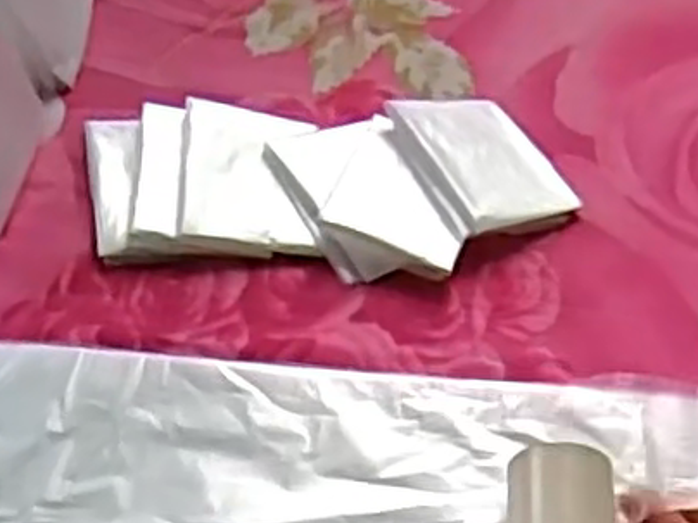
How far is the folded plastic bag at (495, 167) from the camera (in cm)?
53.4
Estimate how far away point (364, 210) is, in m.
0.510
